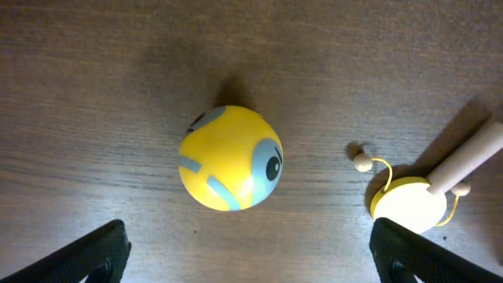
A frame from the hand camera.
Question: If the white cylinder at column 482, row 145 tows the face ball behind it, which way is the pair heading in the image, left or right?
Answer: Right.

Question: To stack the white cylinder at column 482, row 145 on top of the face ball, which way across the picture must the white cylinder at column 482, row 145 be moved, right or left?
Answer: Left.

